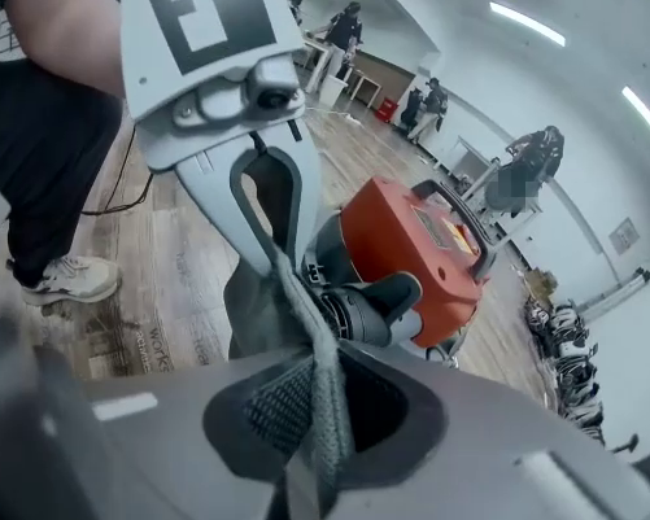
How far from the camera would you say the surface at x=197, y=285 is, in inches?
approx. 17.4 in
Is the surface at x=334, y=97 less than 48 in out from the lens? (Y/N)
N
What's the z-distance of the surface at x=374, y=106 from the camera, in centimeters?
approx. 425.8 cm
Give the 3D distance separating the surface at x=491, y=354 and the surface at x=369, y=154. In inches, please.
approx. 69.5 in
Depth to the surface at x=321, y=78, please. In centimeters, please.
approx. 225.4 cm
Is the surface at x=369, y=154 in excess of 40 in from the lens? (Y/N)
Y
